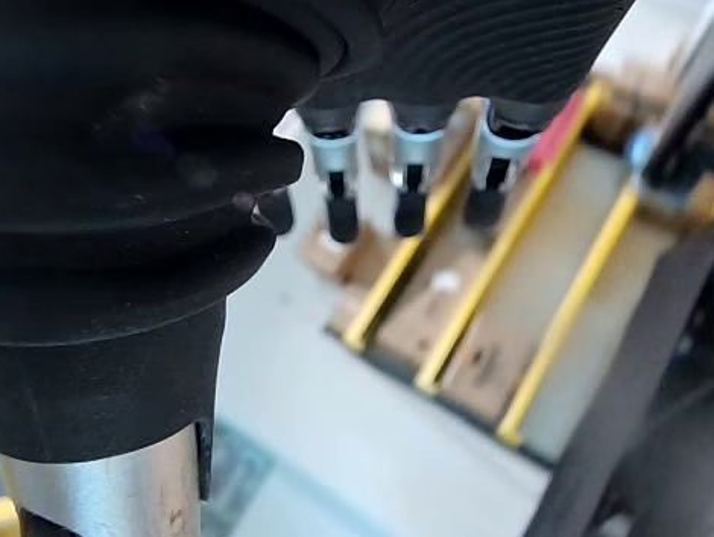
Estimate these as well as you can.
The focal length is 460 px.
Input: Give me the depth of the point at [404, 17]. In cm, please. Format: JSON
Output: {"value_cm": 7.8}
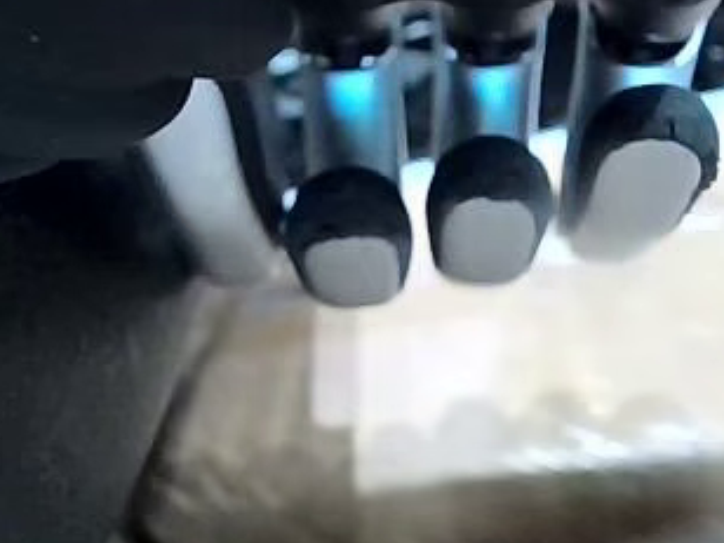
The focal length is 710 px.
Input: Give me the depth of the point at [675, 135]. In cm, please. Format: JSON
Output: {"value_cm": 8.8}
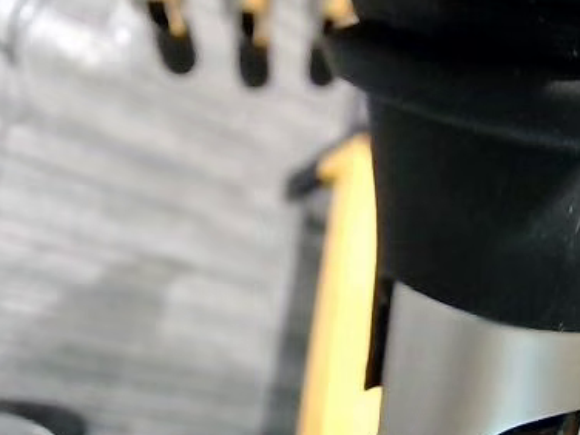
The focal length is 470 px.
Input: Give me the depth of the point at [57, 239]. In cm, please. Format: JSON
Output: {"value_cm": 55.5}
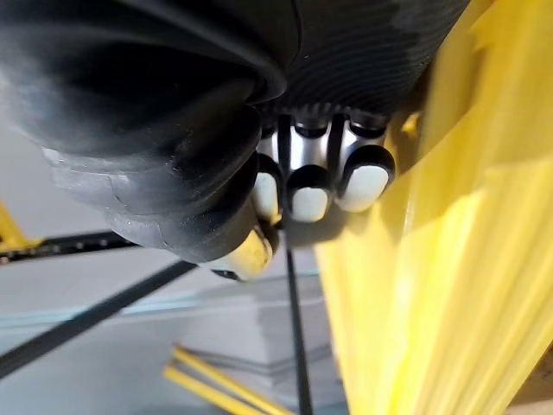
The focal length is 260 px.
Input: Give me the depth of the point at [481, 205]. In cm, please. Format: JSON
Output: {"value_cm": 10.1}
